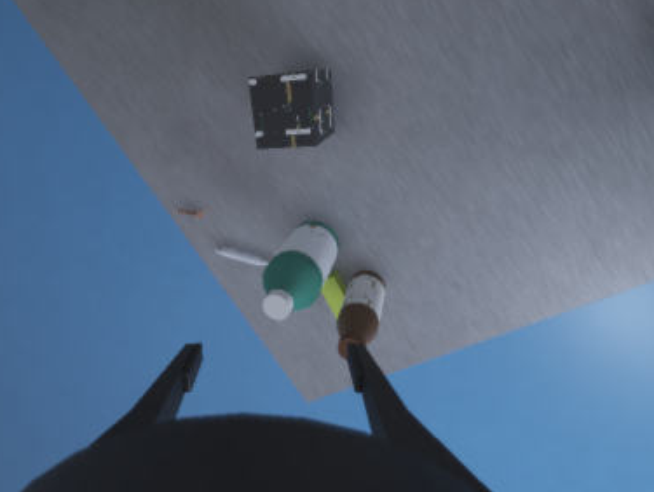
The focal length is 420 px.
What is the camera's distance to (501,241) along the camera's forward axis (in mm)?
549

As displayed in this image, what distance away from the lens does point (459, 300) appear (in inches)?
23.28

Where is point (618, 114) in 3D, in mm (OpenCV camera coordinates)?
(302, -138, 472)

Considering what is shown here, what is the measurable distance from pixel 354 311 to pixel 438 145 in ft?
0.72

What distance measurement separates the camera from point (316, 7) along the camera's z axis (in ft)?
1.59

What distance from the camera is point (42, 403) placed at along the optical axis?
200.9 centimetres

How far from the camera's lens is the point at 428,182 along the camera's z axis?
1.764 ft

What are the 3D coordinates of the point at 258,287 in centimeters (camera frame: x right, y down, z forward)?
(-10.6, 6.3, 65.1)

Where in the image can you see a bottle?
(299,269)

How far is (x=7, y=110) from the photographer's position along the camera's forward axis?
4.594 feet

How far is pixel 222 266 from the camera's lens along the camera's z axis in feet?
2.13

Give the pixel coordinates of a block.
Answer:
(333, 292)

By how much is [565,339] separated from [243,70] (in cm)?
121.1

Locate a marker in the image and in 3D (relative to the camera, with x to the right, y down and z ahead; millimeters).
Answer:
(239, 255), at (-130, 14, 622)

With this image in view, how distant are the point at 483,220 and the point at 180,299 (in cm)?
128.1

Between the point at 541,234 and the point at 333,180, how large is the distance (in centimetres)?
25.7

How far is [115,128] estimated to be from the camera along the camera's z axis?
23.47 inches

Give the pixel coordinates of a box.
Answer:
(292,109)
